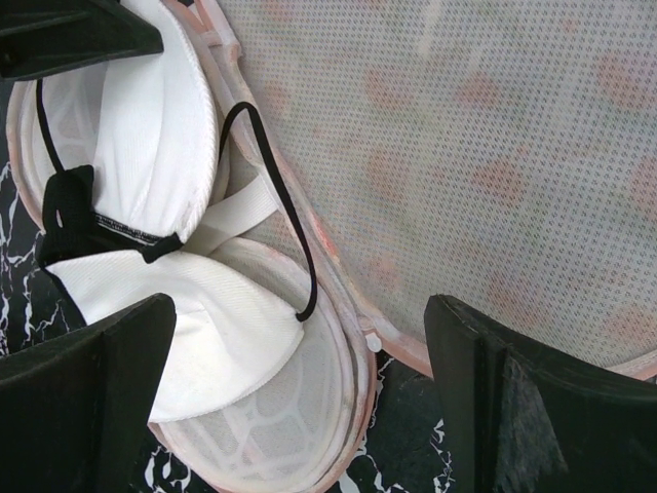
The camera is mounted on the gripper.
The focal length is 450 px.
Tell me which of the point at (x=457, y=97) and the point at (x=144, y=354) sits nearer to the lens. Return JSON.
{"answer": "point at (x=144, y=354)"}
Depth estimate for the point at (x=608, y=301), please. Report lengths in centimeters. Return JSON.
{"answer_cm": 19.4}
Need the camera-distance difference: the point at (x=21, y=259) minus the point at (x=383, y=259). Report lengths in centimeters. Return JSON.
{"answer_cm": 13.6}
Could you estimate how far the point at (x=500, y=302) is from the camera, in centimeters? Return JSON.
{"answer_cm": 21.3}
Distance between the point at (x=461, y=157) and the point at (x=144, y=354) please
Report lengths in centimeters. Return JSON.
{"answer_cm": 16.4}
